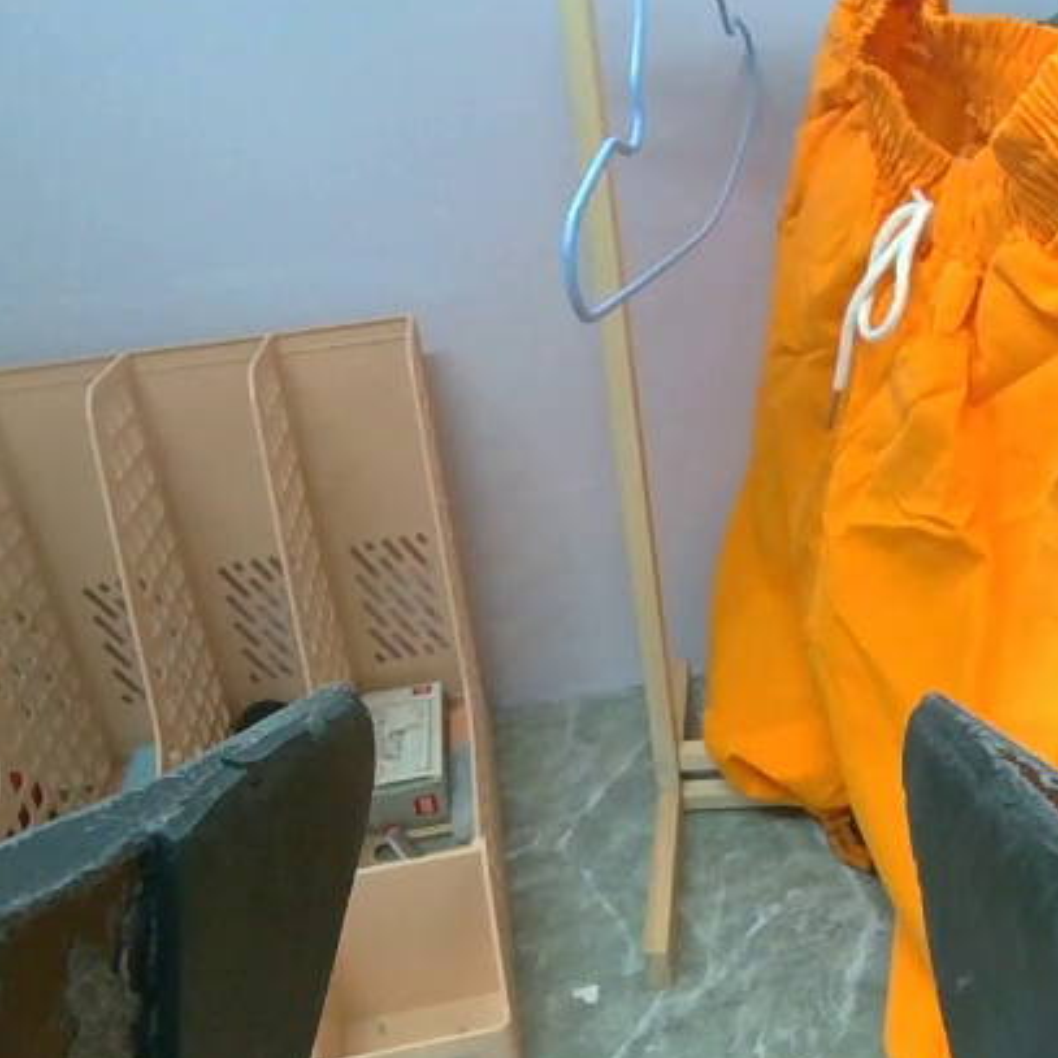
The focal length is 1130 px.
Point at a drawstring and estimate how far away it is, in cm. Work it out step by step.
Position in the image: (882, 276)
Edges: (835, 407), (922, 193)
Size in pixels = √((922 - 835)² + (407 - 193)²) = 231 px
True size ≈ 10.0 cm
Depth = focal length × true size / size in pixels = 1130 × 10.0 / 231 = 48.9 cm
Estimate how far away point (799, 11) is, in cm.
63.5
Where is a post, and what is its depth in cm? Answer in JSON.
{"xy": [630, 471], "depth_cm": 54.9}
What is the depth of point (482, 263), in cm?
66.4
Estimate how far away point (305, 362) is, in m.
0.645
